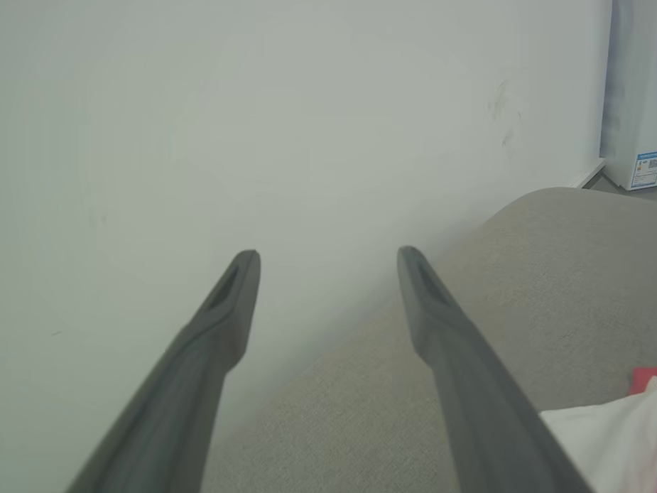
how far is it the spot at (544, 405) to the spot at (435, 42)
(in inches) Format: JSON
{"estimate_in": 21.7}

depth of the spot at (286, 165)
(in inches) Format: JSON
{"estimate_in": 19.0}

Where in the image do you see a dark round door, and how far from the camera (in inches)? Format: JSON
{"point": null, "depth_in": null}

